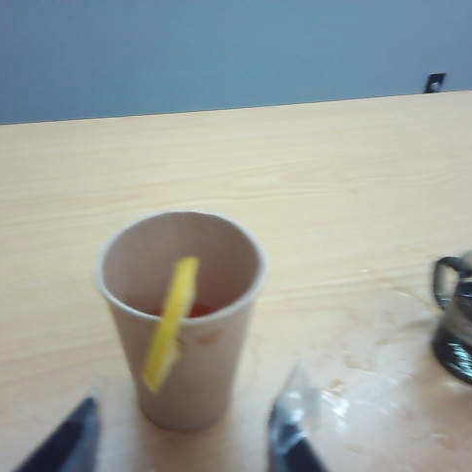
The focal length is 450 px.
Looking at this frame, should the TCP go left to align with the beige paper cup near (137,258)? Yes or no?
yes

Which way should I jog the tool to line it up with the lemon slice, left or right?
left

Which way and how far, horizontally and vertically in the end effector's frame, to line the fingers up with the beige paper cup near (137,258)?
left: 36 mm, then down: 36 mm

